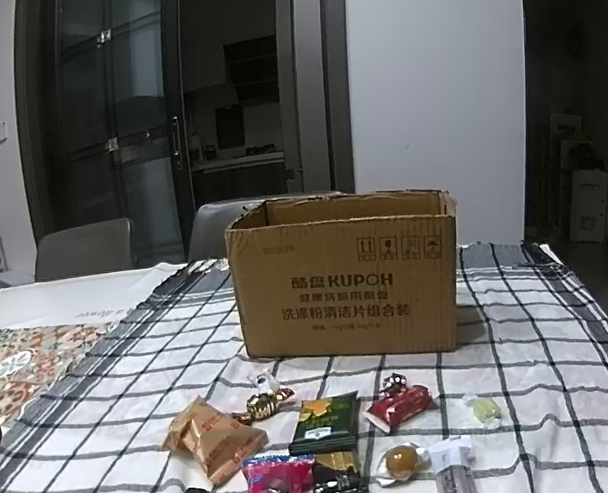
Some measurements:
**Question:** Tell me if the point at (104,98) is beyond 3 metres from the camera. Answer yes or no.
**Answer:** no

**Question:** Find the depth of the point at (213,193). Report lengths in metres. Leave out the unit.
**Answer:** 3.95

**Question:** Measure the point at (215,36) to the point at (562,383), straight line. Report lengths in metres. Leave out the unit.
**Answer:** 4.08

**Question:** Along the viewing direction, how far away is the point at (272,407)? Report lengths in metres. Leave out the unit.
**Answer:** 0.41

**Question:** How far is the point at (215,36) from where the picture was taken? Report lengths in metres. Leave out the unit.
**Answer:** 3.78

